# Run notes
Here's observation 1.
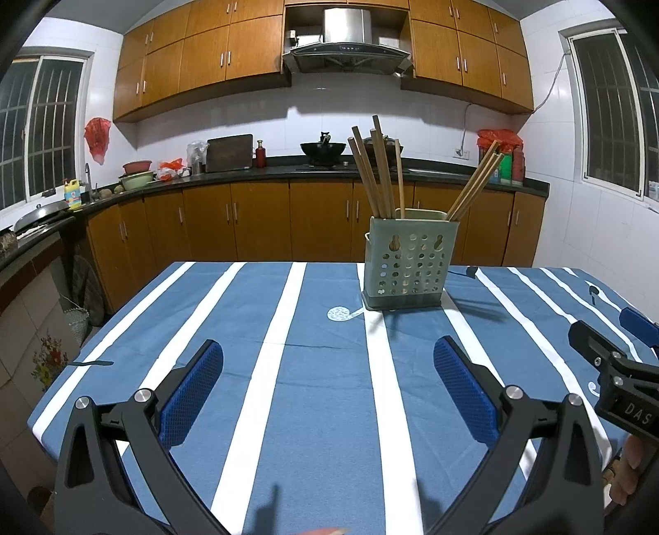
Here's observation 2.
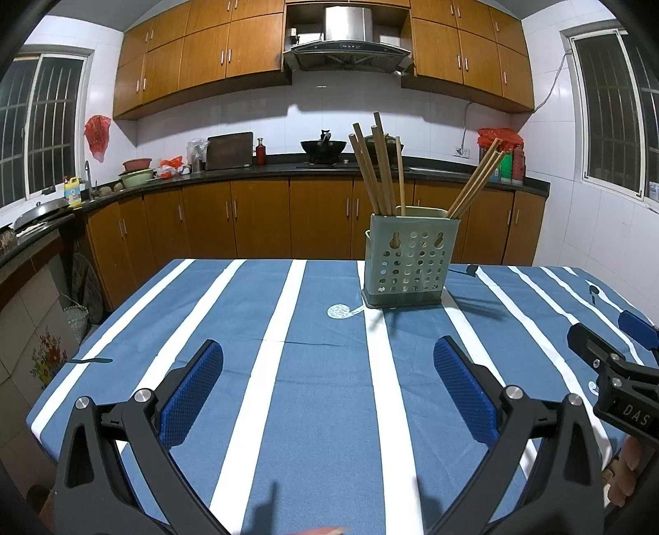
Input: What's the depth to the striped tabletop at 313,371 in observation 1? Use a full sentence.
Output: The estimated depth of the striped tabletop at 313,371 in observation 1 from the camera is 0.26 m.
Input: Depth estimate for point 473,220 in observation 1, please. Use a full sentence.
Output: Measured from the camera, point 473,220 in observation 1 is 1.48 m away.
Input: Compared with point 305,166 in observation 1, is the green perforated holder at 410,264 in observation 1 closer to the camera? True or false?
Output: True.
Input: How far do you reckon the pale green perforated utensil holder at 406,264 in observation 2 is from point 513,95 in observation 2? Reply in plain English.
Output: Straight-line distance, the pale green perforated utensil holder at 406,264 in observation 2 to point 513,95 in observation 2: 2.08 m.
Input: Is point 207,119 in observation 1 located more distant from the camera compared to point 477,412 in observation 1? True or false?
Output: True.
